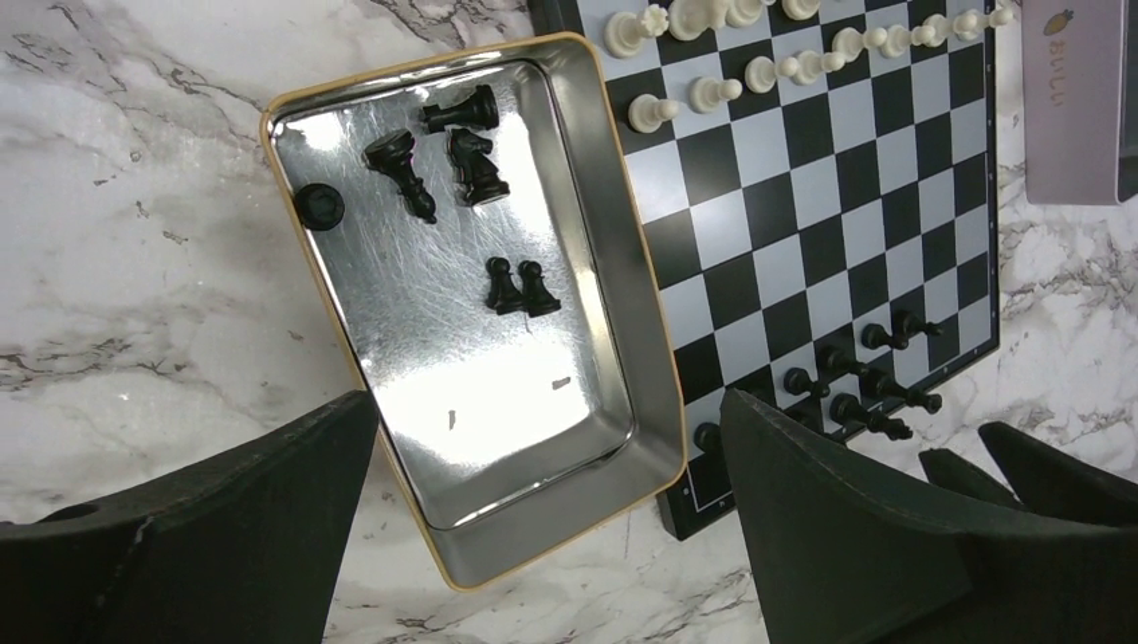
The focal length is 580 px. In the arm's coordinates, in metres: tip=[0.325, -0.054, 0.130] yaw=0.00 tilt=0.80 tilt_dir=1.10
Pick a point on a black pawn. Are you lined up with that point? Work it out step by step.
Black pawn: at (507, 302)
Where the gripper would land if lowered vertically: (443, 330)
Error right in the picture ≈ 0.025 m
Error up in the picture ≈ 0.012 m
Picture right, in the arm's axes = (cos(yaw), sin(yaw)) = (cos(0.00), sin(0.00)) = (1.000, 0.000)
Picture up, in the arm's axes = (-sin(yaw), cos(yaw)) = (0.000, 1.000)
Move = error right × picture right + error up × picture up = 0.025 × (1.000, 0.000) + 0.012 × (0.000, 1.000) = (0.025, 0.012) m
Goal = tip + move = (0.325, -0.054) + (0.025, 0.012) = (0.350, -0.042) m
Distance to move = √(0.025² + 0.012²) = 0.028 m
Lined up (within 0.02 m)? 0.028 ≥ 0.02, so no
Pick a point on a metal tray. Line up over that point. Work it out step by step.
Metal tray: at (532, 408)
Where the gripper would land if lowered vertically: (443, 330)
Error right in the picture ≈ 0.041 m
Error up in the picture ≈ -0.041 m
Picture right, in the arm's axes = (cos(yaw), sin(yaw)) = (cos(0.00), sin(0.00)) = (1.000, 0.000)
Picture up, in the arm's axes = (-sin(yaw), cos(yaw)) = (0.000, 1.000)
Move = error right × picture right + error up × picture up = 0.041 × (1.000, 0.000) + (-0.041) × (0.000, 1.000) = (0.041, -0.041) m
Goal = tip + move = (0.325, -0.054) + (0.041, -0.041) = (0.366, -0.095) m
Distance to move = √(0.041² + (-0.041)²) = 0.058 m
Lined up before moving (within 0.02 m)? 0.058 ≥ 0.02, so no
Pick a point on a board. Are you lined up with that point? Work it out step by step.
Board: at (816, 191)
Where the gripper would land if lowered vertically: (443, 330)
Error right in the picture ≈ 0.193 m
Error up in the picture ≈ 0.063 m
Picture right, in the arm's axes = (cos(yaw), sin(yaw)) = (cos(0.00), sin(0.00)) = (1.000, 0.000)
Picture up, in the arm's axes = (-sin(yaw), cos(yaw)) = (0.000, 1.000)
Move = error right × picture right + error up × picture up = 0.193 × (1.000, 0.000) + 0.063 × (0.000, 1.000) = (0.193, 0.063) m
Goal = tip + move = (0.325, -0.054) + (0.193, 0.063) = (0.518, 0.009) m
Distance to move = √(0.193² + 0.063²) = 0.203 m
Lined up (within 0.02 m)? 0.203 ≥ 0.02, so no
